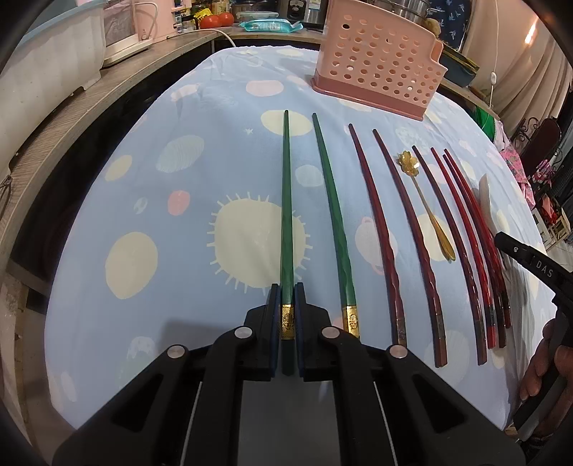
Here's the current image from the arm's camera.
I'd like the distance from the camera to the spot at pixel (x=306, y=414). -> Close to 0.09 m.
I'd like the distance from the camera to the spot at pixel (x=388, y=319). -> Close to 0.12 m.
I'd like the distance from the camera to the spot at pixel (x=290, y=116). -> Close to 0.21 m.
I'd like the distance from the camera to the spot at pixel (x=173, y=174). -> Close to 0.16 m.
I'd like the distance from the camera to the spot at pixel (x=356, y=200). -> Close to 0.17 m.
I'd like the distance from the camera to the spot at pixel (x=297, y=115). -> Close to 0.22 m.
